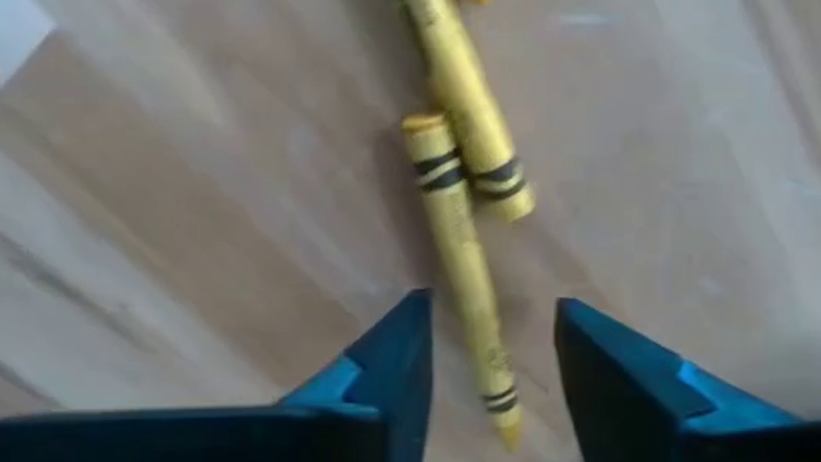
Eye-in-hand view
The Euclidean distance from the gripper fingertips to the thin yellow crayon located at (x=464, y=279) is 12 mm.
